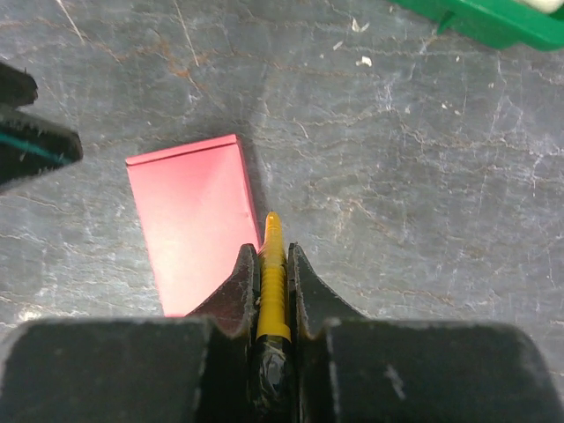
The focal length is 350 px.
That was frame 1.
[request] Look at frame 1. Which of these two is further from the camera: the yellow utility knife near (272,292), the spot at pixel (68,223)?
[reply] spot at pixel (68,223)
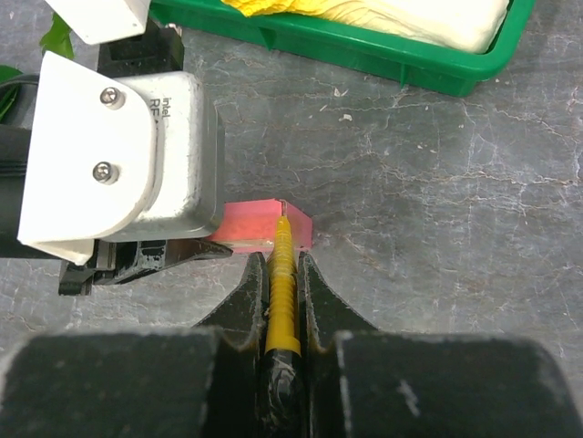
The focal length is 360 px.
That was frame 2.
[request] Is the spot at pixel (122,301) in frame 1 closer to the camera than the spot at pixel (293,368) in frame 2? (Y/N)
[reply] N.
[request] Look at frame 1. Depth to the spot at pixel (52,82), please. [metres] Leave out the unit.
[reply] 0.263
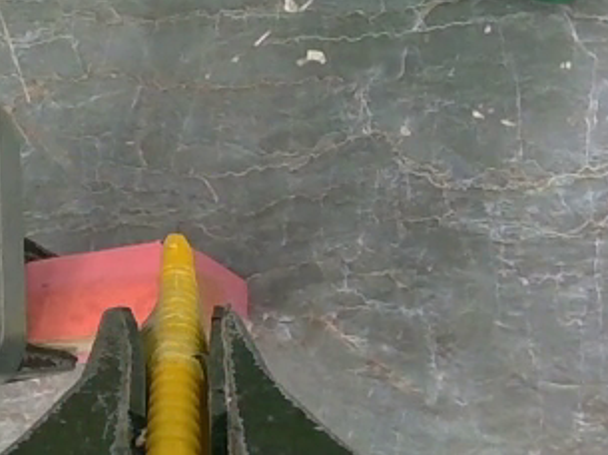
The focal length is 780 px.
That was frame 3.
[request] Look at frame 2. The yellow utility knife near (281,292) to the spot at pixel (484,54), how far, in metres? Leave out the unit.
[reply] 0.226
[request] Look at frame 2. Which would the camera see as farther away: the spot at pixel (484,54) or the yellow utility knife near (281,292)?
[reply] spot at pixel (484,54)
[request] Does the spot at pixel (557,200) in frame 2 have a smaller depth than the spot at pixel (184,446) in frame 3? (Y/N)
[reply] N.
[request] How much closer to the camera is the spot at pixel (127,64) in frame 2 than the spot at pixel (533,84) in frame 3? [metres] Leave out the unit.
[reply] 0.193
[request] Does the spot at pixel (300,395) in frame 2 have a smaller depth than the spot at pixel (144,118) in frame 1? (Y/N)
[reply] Y.
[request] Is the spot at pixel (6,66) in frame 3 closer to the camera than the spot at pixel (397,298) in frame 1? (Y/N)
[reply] N.
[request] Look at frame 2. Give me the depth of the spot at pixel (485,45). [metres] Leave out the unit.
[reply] 0.228
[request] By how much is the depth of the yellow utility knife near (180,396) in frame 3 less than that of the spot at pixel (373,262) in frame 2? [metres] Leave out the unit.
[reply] 0.162
